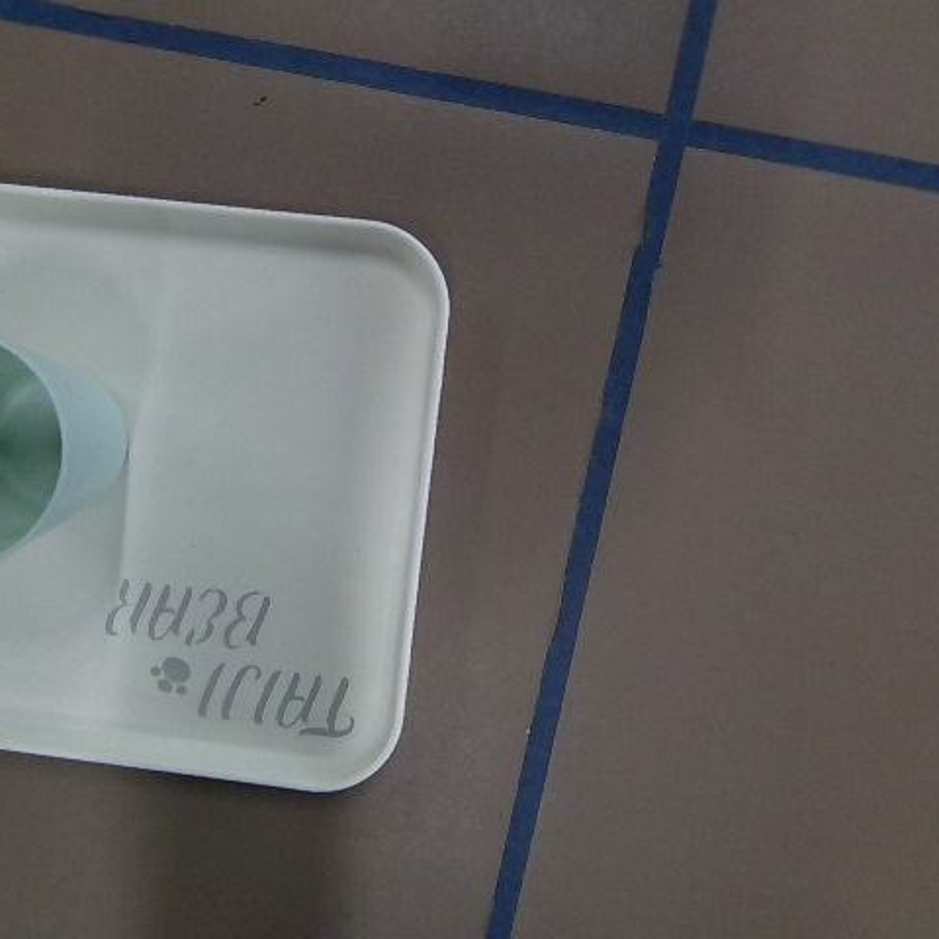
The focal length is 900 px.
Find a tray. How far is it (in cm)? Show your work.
Position in the image: (212, 625)
Opposite edges: (60, 755), (116, 196)
Apparent span = √((116 - 60)² + (755 - 196)²) = 562 px
True span ≈ 22.3 cm
Depth = focal length × true span / apparent span = 900 × 22.3 / 562 = 35.7 cm
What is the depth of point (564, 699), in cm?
36.1
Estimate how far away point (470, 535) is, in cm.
35.8
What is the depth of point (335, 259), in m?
0.351
